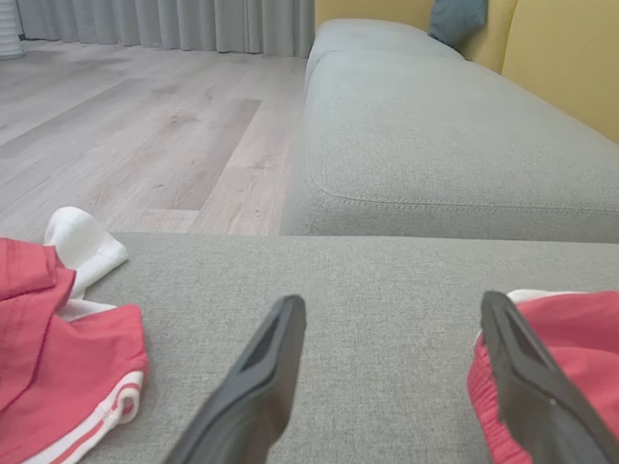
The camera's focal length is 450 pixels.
How far away from the viewer does the spot at pixel (x=3, y=65) sit?
109.7 inches

How much larger is the depth of the spot at pixel (x=533, y=270) than that of the spot at pixel (x=114, y=388)?
4.0 inches

The spot at pixel (x=412, y=41) and the spot at pixel (x=553, y=270): distance?
61.5 inches

What's the z-distance of the spot at pixel (x=553, y=270) from the camera?
12.1 inches

